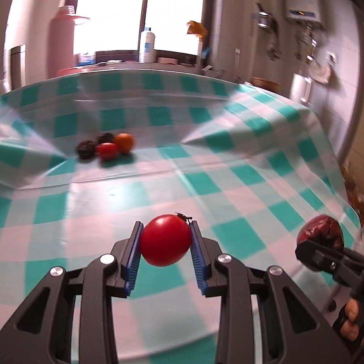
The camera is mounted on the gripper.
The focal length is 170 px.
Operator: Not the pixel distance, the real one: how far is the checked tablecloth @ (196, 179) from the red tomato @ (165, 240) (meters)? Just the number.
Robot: 0.195
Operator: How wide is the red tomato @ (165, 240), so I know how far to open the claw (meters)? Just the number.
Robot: 0.035
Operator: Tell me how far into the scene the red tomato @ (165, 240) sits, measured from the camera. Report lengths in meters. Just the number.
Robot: 0.096
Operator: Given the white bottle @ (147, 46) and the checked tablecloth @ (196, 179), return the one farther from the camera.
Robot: white bottle
